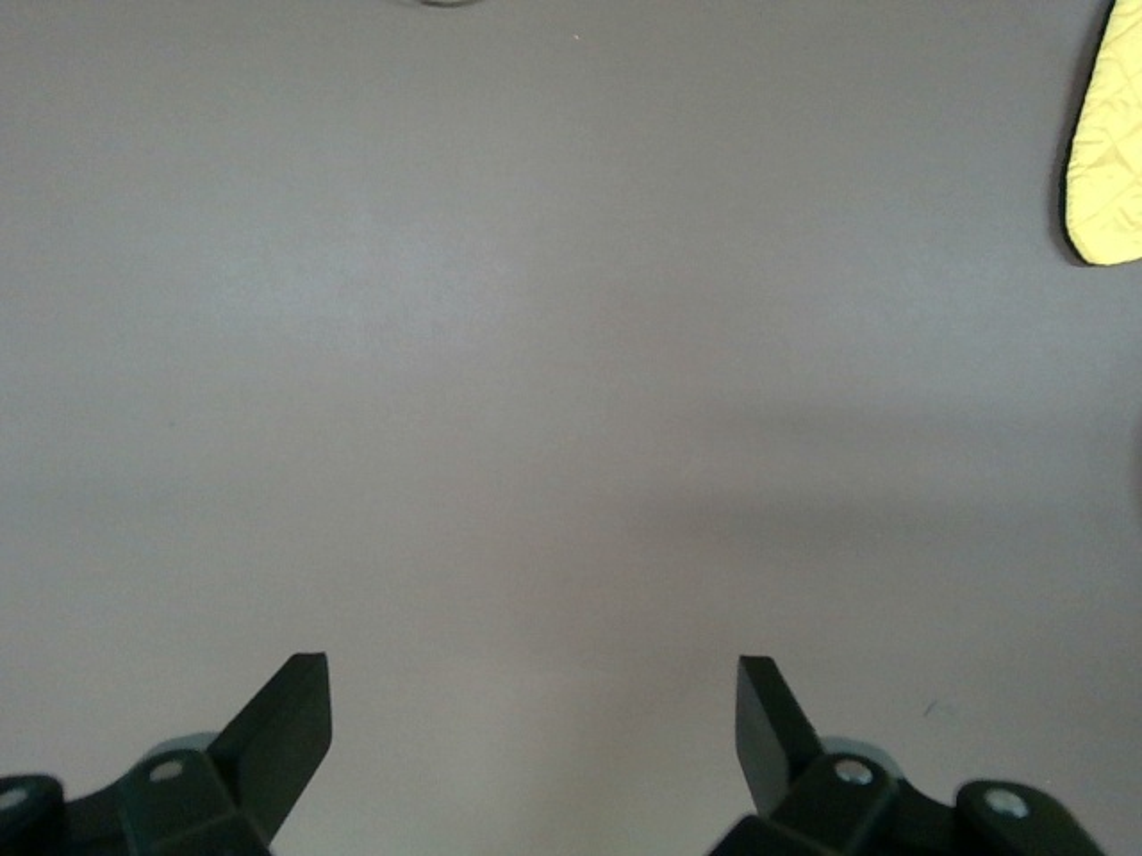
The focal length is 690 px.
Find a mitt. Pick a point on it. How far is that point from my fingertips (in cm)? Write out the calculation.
Where the fingertips would meet: at (533, 697), depth ≈ 16.4 cm
Mitt: at (1110, 152), depth ≈ 56.5 cm
Ahead = object depth - fingertip depth = 56.5 - 16.4 = 40.1 cm
Right of the fingertips ≈ 45.0 cm
Down from the fingertips ≈ -29.6 cm
Distance = √(ahead² + right² + down²) = √(40.1² + 45.0² + (-29.6)²) = 67.2 cm
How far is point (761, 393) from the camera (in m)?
0.612
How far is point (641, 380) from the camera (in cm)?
61.1
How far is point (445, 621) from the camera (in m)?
0.647
